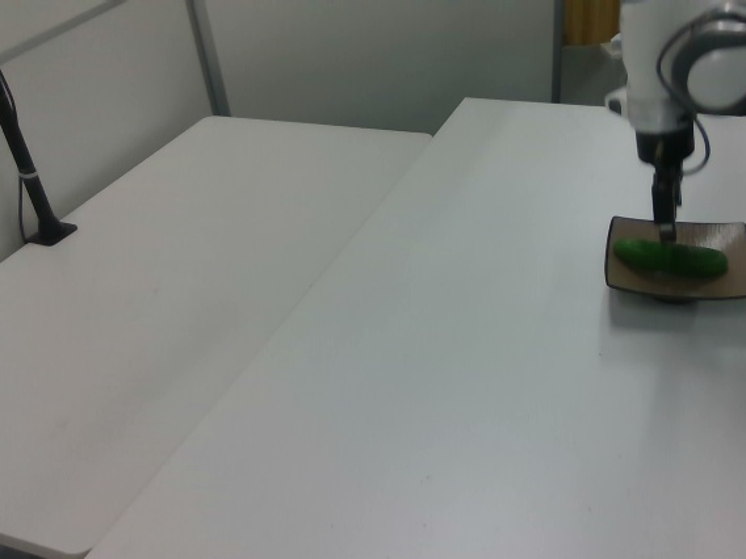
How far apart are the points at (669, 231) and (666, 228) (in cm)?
0.5
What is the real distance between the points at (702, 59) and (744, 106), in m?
0.078
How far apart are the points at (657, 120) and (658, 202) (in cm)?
11.2
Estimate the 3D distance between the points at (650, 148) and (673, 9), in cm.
18.6
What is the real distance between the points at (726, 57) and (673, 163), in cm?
21.7
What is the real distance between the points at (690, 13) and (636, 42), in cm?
6.8
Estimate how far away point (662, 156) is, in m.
1.074
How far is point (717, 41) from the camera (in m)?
0.878
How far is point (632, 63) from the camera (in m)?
1.008
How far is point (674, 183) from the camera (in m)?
1.106
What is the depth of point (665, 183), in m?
1.079
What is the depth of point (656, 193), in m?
1.077
